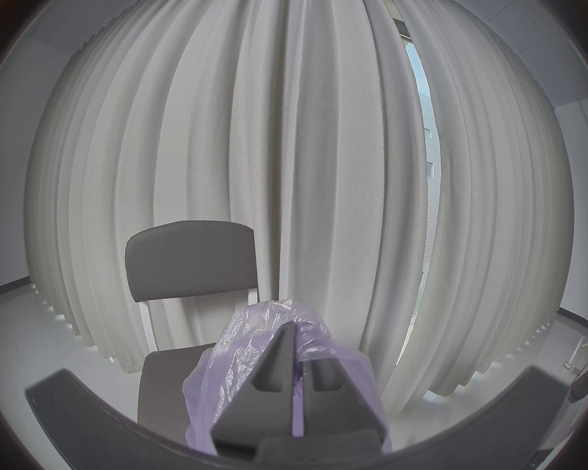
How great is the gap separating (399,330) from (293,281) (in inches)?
12.67

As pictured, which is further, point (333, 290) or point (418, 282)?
point (333, 290)

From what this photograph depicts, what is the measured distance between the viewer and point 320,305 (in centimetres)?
47.8

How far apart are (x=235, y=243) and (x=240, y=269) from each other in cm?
7.8

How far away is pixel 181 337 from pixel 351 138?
0.90 metres

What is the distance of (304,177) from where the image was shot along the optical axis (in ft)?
1.24

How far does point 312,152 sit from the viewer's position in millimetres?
386

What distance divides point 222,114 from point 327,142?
0.37 m

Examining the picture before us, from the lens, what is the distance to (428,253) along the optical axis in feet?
1.40

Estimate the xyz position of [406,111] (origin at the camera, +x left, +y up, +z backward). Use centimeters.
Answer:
(-29.9, 32.9, -33.8)

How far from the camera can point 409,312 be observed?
36.2 centimetres

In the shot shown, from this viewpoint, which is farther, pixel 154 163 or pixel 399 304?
pixel 154 163

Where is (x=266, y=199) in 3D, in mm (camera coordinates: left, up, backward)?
(69, 91, -424)

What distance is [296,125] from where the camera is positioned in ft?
1.14

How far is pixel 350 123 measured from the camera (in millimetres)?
397

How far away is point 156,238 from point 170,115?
440mm

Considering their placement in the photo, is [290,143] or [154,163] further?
[154,163]

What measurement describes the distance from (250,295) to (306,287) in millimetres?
217

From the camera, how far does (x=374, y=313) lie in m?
0.44

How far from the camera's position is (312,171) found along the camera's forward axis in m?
0.39

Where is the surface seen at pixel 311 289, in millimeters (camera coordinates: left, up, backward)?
(-48, -146, -441)
